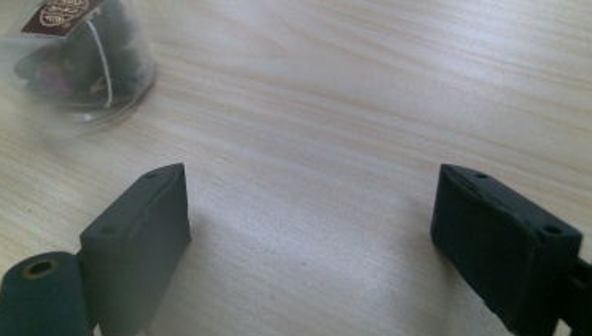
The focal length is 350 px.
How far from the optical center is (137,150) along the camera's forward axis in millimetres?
120

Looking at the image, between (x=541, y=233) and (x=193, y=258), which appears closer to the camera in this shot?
(x=541, y=233)

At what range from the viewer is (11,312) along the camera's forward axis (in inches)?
1.90

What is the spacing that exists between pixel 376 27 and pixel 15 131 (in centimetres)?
15.0

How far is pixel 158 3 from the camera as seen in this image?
0.16 m

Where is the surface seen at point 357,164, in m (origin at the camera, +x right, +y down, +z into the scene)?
(0.021, -0.001, 0.120)

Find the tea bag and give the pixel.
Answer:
(70, 50)

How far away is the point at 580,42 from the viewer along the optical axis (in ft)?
0.51

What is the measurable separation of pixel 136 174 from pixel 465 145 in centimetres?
11.6

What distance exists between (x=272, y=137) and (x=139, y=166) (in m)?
0.05

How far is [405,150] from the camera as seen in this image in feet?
0.41

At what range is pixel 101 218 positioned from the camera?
0.06 metres

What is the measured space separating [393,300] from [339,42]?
4.12 inches

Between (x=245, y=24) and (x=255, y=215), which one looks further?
(x=245, y=24)

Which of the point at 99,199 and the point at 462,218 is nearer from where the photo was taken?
the point at 462,218

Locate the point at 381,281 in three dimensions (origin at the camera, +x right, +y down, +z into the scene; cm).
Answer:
(2.5, 3.3, 10.2)

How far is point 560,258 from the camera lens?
0.06 meters

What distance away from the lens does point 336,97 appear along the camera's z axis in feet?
0.44
